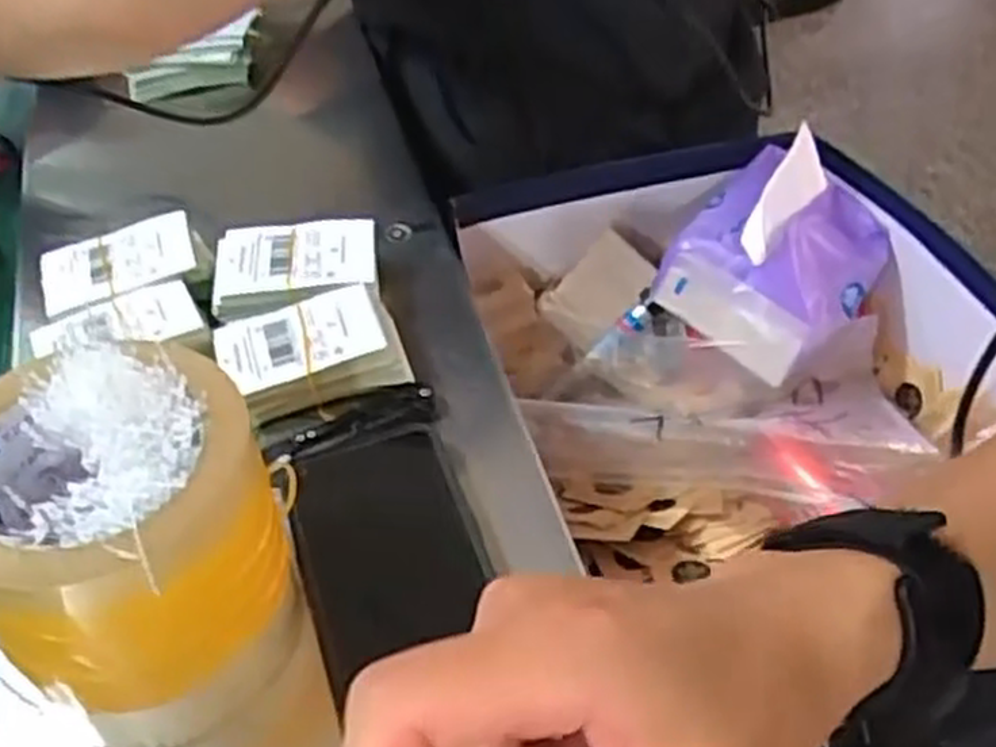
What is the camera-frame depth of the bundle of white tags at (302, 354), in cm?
50.8
